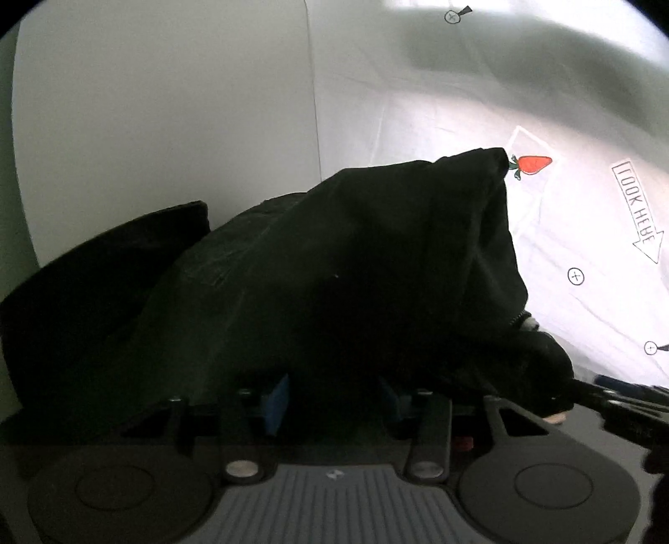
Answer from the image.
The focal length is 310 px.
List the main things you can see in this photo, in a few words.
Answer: Dark fabric, white printed surface, black gripper parts
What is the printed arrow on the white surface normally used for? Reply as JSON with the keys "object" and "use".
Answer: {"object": "printed arrow", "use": "pointing people toward a place to look"}
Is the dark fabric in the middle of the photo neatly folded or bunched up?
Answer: The dark fabric is bunched up rather than neatly folded.
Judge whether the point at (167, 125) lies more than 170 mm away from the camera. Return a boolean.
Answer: True
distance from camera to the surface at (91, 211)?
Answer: The camera is 282 mm from the surface at (91, 211).
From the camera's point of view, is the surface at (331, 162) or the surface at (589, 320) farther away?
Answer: The surface at (331, 162), by depth.
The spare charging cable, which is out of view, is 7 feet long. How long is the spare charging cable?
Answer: The spare charging cable is 7 feet long.
